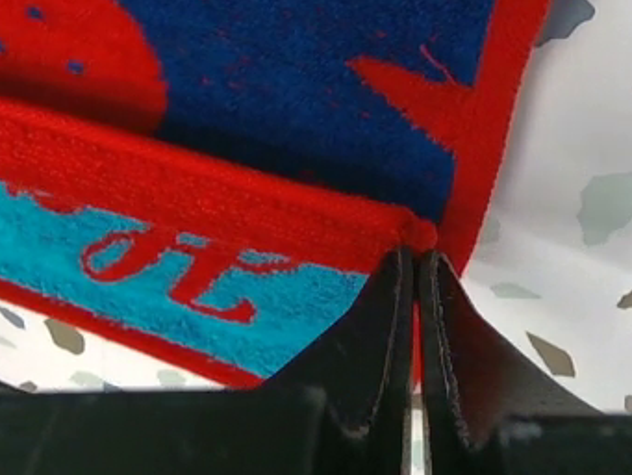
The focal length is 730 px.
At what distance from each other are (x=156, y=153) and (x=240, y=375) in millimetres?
89

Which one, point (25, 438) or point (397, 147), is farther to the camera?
point (397, 147)

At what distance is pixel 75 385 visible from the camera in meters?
0.284

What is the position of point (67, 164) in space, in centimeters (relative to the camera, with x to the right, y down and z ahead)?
(-5.9, -1.8, 18.5)

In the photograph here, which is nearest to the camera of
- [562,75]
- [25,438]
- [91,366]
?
[25,438]

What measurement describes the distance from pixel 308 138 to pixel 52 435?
5.07 inches

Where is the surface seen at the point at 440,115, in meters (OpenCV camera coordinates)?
(0.025, -0.024, 0.144)

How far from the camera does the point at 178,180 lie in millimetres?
171

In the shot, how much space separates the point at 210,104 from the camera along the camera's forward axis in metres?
0.164

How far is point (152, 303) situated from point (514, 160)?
0.120 m

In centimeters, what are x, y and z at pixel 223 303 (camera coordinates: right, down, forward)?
(-2.5, 1.8, 21.1)

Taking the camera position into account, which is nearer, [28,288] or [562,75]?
[562,75]

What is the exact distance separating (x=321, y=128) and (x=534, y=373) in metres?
0.087

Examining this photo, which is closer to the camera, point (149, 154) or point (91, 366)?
point (149, 154)

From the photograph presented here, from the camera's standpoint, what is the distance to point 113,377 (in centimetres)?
27.1

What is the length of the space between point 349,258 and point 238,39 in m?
0.054

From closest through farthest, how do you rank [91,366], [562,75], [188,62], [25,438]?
[25,438] < [562,75] < [188,62] < [91,366]

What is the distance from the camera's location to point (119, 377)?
26.9 cm

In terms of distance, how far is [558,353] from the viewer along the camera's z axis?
0.183 meters

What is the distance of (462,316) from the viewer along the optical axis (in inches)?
4.15

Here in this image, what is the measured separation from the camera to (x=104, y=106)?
17.7 centimetres

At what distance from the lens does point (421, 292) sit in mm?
120

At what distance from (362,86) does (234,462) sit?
0.395ft
